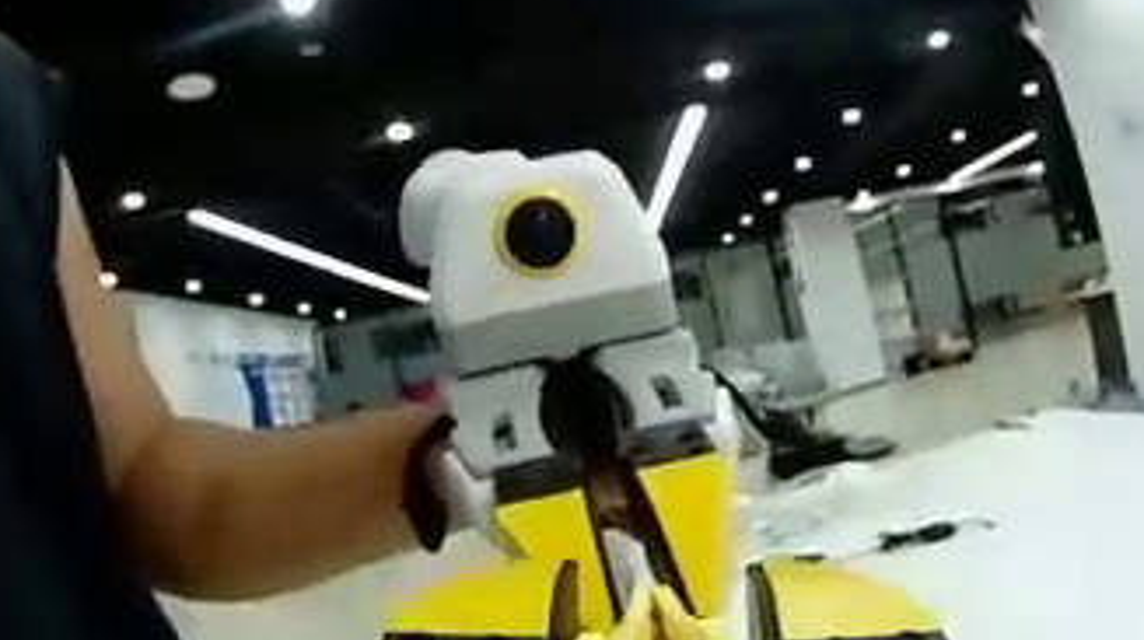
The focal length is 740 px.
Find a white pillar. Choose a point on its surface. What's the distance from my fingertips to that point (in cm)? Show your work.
Where the fingertips would meet: pixel (728, 540), depth ≈ 12.8 cm
White pillar: pixel (827, 257), depth ≈ 541.9 cm
Ahead = object depth - fingertip depth = 541.9 - 12.8 = 529.1 cm
Right of the fingertips ≈ 117.8 cm
Down from the fingertips ≈ 8.0 cm
Straight-line distance = √(ahead² + right² + down²) = √(529.1² + 117.8² + 8.0²) = 542.1 cm
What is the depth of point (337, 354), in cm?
556.0
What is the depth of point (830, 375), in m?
5.266
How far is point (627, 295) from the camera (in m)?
0.232
